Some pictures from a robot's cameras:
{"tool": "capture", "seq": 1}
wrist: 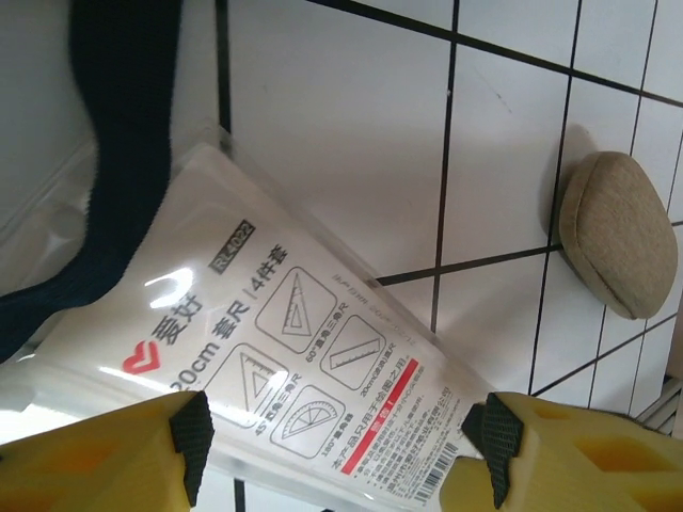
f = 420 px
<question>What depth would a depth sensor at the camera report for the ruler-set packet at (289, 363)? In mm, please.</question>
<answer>151 mm.</answer>
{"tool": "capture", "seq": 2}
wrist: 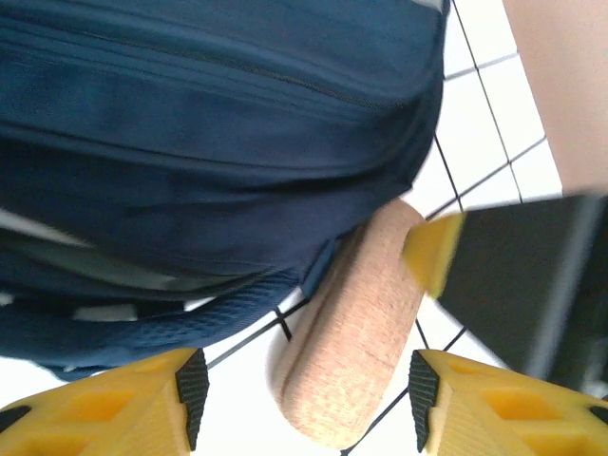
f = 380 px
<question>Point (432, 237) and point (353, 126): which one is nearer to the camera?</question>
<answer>Point (432, 237).</answer>
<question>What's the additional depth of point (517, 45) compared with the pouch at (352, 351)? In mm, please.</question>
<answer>210 mm.</answer>
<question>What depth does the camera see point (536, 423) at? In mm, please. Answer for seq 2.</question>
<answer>59 mm.</answer>
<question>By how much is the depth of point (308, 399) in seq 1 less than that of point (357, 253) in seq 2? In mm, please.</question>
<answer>73 mm.</answer>
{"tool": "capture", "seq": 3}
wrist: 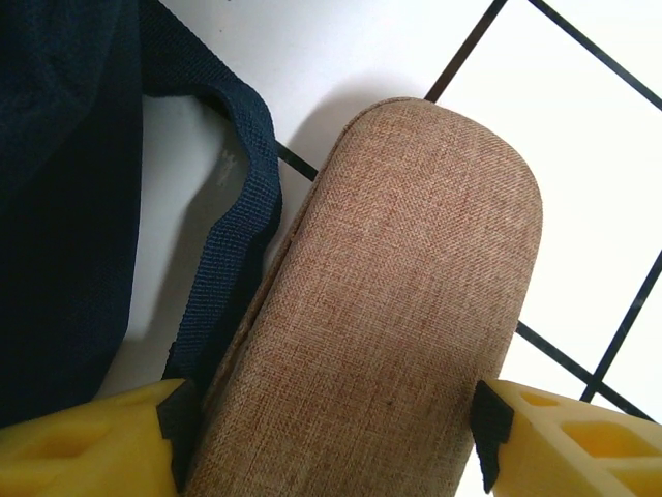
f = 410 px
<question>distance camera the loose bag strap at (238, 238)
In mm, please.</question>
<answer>107 mm.</answer>
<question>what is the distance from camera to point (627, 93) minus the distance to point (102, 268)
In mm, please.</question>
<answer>41 mm.</answer>
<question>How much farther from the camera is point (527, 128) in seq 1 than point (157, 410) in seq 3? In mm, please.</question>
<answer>140 mm.</answer>
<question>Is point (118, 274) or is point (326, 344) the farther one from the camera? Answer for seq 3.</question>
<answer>Point (118, 274).</answer>
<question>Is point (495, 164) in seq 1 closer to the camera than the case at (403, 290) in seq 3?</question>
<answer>No.</answer>
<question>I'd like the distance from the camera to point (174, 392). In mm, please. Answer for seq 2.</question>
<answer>73 mm.</answer>
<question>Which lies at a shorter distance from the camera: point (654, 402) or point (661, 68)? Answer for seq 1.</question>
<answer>Point (661, 68).</answer>
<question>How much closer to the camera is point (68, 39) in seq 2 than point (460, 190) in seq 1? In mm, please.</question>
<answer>84 mm.</answer>
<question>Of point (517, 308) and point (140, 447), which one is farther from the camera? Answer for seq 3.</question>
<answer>Point (517, 308).</answer>
